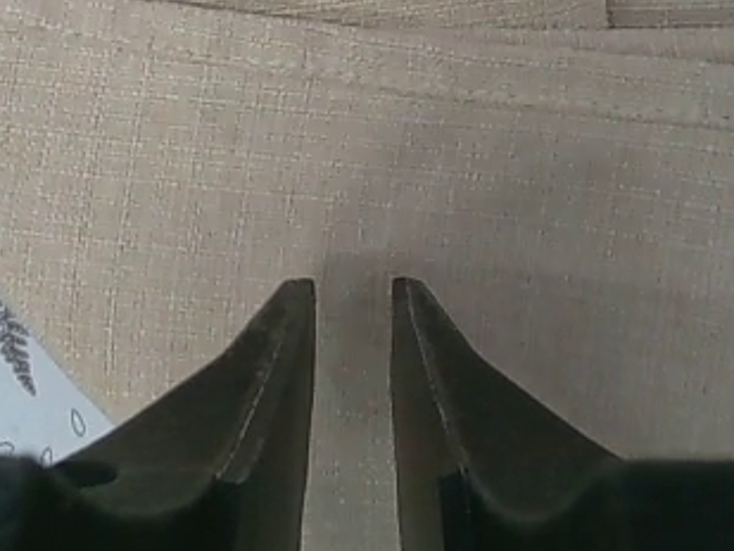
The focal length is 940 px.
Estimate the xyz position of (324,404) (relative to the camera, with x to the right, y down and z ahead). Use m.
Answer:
(-0.007, 0.022, 0.165)

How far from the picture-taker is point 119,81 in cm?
15.6

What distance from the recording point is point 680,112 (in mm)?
141

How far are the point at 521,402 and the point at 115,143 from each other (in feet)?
0.30

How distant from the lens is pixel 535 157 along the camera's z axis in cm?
14.9

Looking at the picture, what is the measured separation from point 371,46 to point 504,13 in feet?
0.07

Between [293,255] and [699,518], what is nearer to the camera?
[699,518]

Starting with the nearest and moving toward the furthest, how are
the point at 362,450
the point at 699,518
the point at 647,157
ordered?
the point at 699,518 < the point at 647,157 < the point at 362,450

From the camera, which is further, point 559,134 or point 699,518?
point 559,134

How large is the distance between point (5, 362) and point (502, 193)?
123 mm

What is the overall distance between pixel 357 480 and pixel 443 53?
75 mm

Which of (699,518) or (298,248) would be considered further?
(298,248)

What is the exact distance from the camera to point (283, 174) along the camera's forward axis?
0.16m

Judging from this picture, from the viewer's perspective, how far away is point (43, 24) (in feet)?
0.51

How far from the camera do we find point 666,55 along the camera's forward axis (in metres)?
0.14

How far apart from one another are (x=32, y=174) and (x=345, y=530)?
83 millimetres

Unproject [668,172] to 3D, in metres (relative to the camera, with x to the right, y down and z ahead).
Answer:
(0.046, -0.016, 0.142)

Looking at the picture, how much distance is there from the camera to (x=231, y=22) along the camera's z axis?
0.16 m

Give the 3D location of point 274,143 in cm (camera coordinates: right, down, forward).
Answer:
(-1.6, -2.2, 15.7)

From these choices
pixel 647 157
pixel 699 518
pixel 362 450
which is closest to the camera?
pixel 699 518

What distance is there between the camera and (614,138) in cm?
14.5

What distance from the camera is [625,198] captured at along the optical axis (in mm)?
145

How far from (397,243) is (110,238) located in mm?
50
